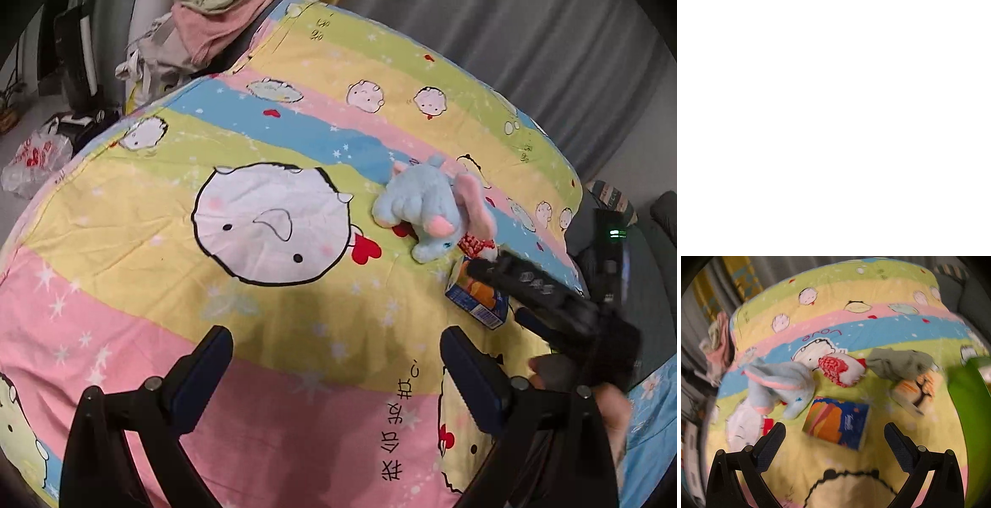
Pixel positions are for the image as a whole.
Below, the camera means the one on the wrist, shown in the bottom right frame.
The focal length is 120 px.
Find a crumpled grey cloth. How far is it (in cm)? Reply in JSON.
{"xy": [898, 364], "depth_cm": 11.3}
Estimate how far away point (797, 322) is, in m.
0.364
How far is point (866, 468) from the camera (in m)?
0.115
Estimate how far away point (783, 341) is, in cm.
31.8
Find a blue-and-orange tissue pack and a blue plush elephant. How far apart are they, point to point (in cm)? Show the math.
Blue-and-orange tissue pack: pixel (838, 423), depth ≈ 12.6 cm
Blue plush elephant: pixel (782, 385), depth ≈ 11.0 cm
Offset in the image plane ≈ 6.8 cm
Depth offset = 12.6 − 11.0 = 1.6 cm
Distance = √(offset in the image plane² + depth offset²) = √(6.8² + 1.6²) = 7.0 cm
